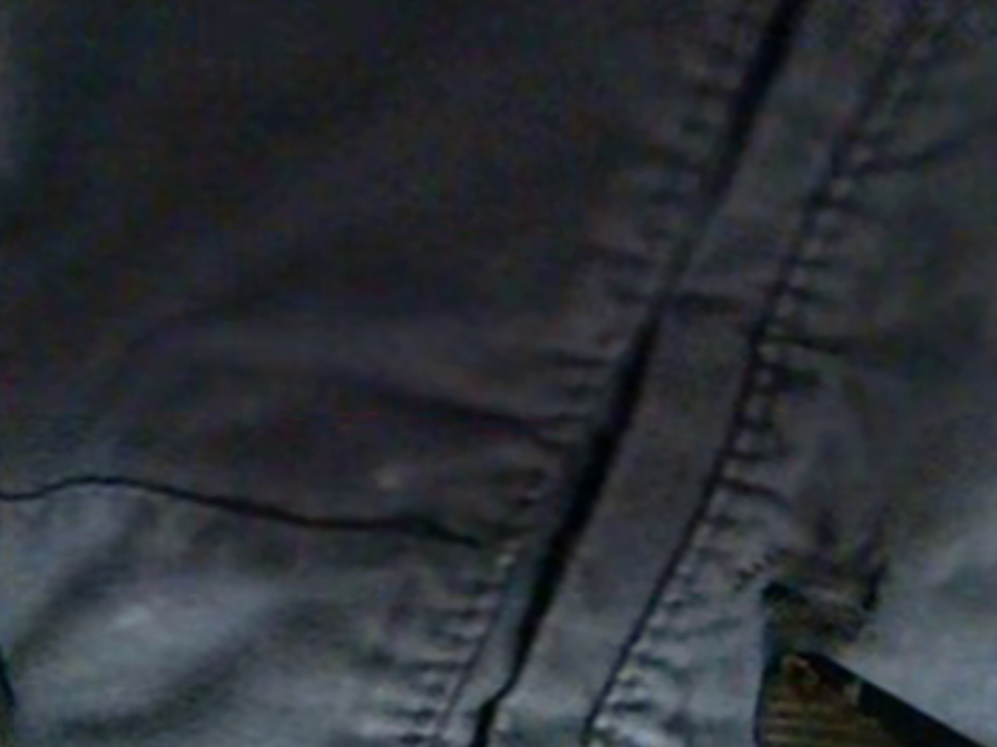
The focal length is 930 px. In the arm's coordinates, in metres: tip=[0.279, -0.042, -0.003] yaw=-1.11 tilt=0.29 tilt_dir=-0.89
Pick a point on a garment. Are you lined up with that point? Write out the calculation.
Garment: pixel (455, 296)
Where the gripper would land: (358, 663)
Offset right in the picture: about 0.011 m
Offset up in the picture: about 0.040 m
Picture right, in the arm's axes = (cos(yaw), sin(yaw)) = (cos(-1.11), sin(-1.11)) = (0.445, -0.896)
Picture up, in the arm's axes = (-sin(yaw), cos(yaw)) = (0.896, 0.445)
Move = offset right * picture right + offset up * picture up = 0.011 * (0.445, -0.896) + 0.040 * (0.896, 0.445) = (0.041, 0.008) m
New position = tip + move = (0.279, -0.042) + (0.041, 0.008) = (0.320, -0.034) m
Length of the move = sqrt(0.041^2 + 0.008^2) = 0.042 m
Lined up (within 0.02 m)? 0.042 >= 0.02, so no
